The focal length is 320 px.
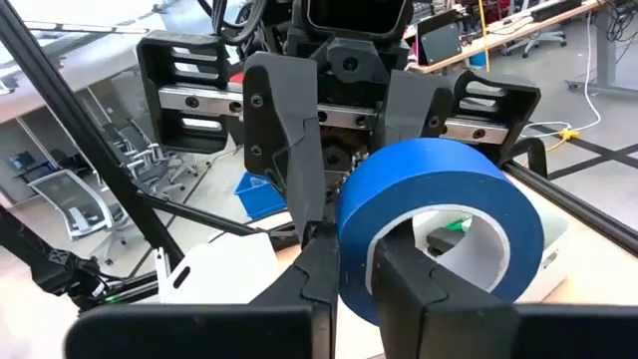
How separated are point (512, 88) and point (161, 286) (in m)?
0.625

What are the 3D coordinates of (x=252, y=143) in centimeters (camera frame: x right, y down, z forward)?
(-3.1, -1.8, 14.7)

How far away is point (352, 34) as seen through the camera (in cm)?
15.2

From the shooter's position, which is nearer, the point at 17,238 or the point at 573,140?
the point at 17,238

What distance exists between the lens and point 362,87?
0.499 feet

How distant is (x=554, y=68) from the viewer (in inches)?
127.22

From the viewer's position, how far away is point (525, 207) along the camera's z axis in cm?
9.0

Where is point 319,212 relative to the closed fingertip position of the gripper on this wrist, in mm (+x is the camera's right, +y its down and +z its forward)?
(-11, -7, 5)

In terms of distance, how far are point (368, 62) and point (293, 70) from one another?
37 millimetres

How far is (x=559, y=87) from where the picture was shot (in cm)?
285.7

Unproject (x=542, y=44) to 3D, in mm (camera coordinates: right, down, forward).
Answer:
(2805, -1725, 4006)

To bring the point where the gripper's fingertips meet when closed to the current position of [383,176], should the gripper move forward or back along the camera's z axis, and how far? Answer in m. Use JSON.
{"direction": "back", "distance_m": 0.019}

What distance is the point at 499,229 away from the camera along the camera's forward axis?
0.093 m

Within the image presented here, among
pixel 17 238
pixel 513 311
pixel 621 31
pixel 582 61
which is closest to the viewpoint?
pixel 513 311

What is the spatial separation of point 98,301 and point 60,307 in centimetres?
252.9

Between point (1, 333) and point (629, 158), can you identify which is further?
point (1, 333)

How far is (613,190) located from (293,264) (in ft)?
7.234

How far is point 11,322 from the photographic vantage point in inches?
103.91

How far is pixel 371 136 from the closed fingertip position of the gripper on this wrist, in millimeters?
67

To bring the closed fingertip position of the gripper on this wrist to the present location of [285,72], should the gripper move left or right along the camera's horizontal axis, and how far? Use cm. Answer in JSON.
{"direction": "left", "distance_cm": 2.4}

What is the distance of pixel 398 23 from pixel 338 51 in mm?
33

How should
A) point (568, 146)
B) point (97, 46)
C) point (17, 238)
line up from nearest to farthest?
point (17, 238)
point (568, 146)
point (97, 46)

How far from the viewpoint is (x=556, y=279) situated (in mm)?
382

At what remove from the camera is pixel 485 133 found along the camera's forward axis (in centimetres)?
16.4

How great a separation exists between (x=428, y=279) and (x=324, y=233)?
3.6 centimetres

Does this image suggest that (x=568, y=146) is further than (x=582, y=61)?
No

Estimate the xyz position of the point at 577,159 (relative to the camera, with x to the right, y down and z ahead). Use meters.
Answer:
(1.593, -0.139, 1.967)
